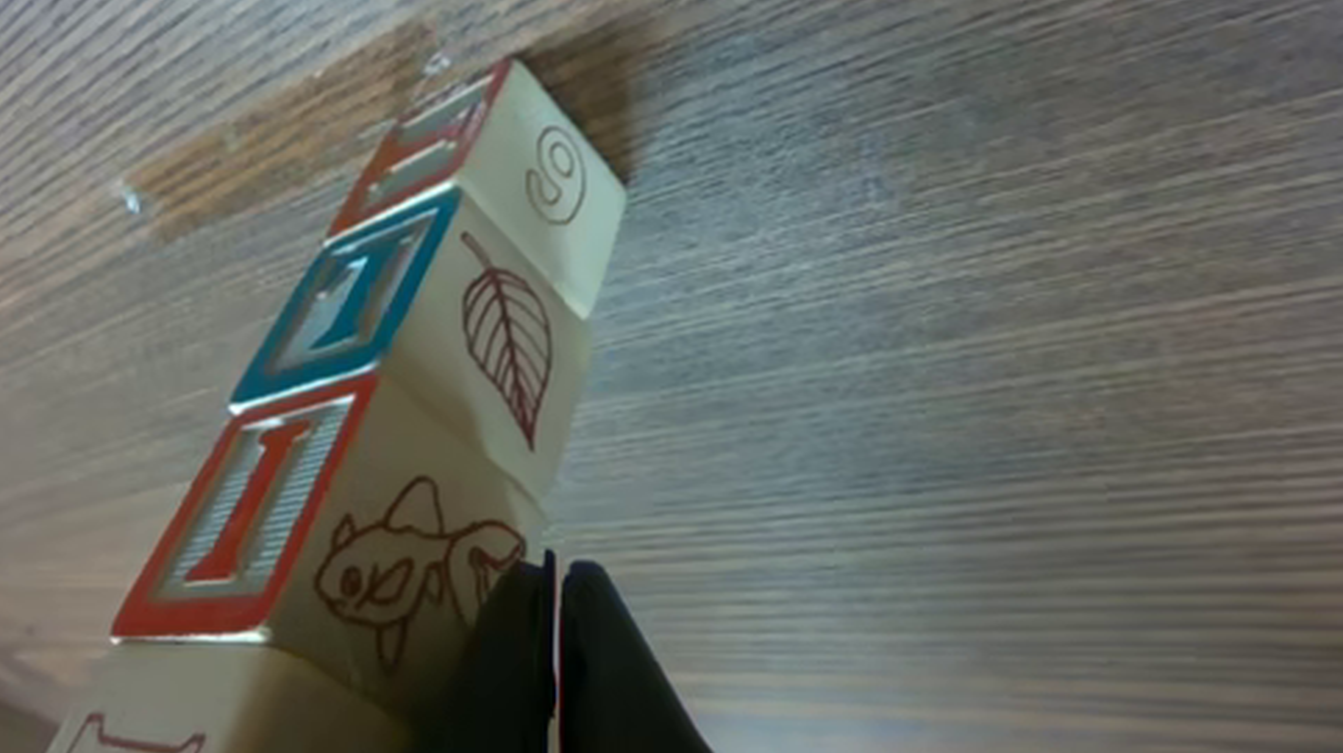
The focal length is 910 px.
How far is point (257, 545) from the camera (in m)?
0.089
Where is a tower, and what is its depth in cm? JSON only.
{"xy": [404, 420], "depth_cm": 9.7}
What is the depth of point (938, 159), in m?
0.131
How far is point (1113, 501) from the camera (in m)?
0.177
